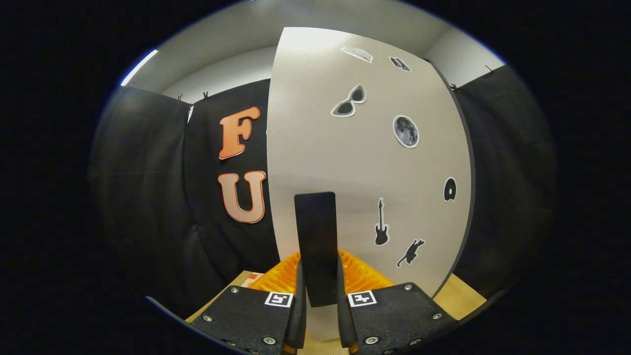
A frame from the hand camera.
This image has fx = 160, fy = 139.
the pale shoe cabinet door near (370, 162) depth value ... 17.0 cm
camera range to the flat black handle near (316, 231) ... 12.8 cm
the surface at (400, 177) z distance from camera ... 17.4 cm
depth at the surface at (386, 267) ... 17.9 cm
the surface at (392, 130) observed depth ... 17.0 cm
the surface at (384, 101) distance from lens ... 16.7 cm
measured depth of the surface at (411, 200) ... 17.7 cm
